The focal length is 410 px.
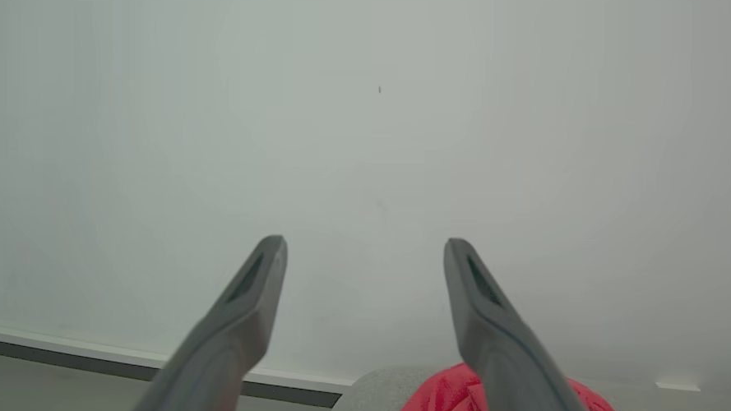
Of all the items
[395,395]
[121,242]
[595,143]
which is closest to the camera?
[395,395]

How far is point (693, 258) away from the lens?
1.907 feet

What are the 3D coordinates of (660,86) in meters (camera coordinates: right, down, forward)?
(0.375, -0.151, 0.504)

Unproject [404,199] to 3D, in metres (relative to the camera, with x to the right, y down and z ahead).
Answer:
(0.057, -0.009, 0.592)

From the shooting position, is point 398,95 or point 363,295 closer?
point 398,95

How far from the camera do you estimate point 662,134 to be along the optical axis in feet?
1.719

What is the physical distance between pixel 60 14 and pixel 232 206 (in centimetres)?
33.6

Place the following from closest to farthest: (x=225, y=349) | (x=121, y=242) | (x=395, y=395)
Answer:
(x=225, y=349)
(x=395, y=395)
(x=121, y=242)

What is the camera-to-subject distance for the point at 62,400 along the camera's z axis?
2.308ft

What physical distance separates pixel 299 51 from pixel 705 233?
63.0cm

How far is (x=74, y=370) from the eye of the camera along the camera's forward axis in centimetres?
76.6

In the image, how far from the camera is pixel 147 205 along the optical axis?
629 millimetres

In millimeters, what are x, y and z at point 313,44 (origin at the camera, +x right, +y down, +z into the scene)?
(-67, -207, 526)

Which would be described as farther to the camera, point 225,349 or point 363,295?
point 363,295

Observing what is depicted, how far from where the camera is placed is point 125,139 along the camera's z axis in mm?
593

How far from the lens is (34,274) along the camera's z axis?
69.4 centimetres

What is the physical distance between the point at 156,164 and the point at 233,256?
0.591ft

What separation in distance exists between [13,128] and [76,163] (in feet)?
0.343

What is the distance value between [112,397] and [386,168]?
0.663 m

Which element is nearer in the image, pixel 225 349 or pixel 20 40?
pixel 225 349

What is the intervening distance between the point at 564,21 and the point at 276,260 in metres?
0.529

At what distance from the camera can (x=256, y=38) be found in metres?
0.529

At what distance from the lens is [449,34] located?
1.668 ft
